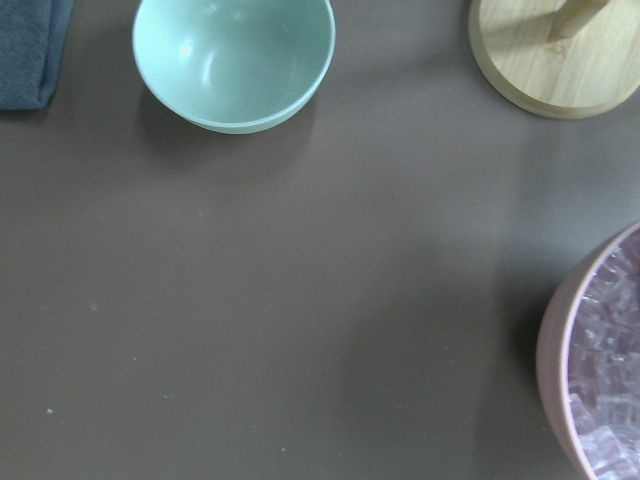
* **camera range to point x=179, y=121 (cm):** 35.9
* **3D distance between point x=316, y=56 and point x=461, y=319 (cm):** 21.7
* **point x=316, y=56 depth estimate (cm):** 32.7
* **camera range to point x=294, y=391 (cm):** 33.2
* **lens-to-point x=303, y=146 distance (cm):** 35.8
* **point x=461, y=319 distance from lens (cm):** 34.2
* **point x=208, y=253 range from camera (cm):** 34.4
